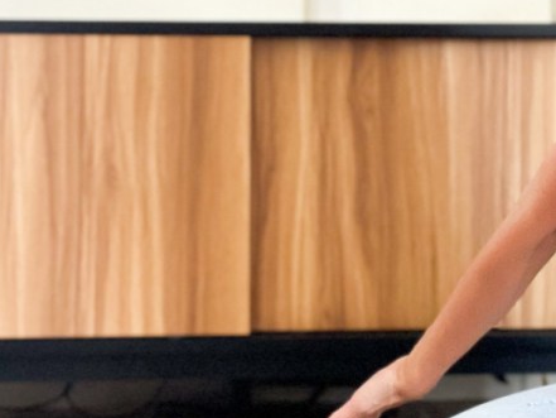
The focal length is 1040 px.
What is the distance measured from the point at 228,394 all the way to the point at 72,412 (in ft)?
1.03

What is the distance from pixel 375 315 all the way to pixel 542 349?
28cm

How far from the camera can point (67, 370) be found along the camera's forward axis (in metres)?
1.67

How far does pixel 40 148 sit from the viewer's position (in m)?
1.62

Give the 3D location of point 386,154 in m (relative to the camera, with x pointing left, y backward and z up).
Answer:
(-0.17, -1.66, 0.09)

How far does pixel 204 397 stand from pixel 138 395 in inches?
5.4

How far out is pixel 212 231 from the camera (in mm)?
1642

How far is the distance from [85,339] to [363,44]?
64 centimetres

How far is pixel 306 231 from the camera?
167 cm

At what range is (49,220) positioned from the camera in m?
1.63

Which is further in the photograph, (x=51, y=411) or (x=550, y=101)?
(x=51, y=411)

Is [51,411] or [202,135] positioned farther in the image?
[51,411]

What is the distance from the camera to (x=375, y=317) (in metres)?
1.68

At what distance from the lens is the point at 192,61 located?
64.2 inches

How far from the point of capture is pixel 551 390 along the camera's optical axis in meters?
1.19

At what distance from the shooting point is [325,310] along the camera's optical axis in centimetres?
167

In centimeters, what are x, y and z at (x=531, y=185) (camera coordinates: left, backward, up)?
(-22, -90, 2)

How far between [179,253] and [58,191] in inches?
8.2

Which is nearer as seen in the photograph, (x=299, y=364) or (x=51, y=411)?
(x=299, y=364)

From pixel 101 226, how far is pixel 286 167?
0.30 metres

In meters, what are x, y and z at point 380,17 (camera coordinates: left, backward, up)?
(-0.21, -2.13, 0.39)
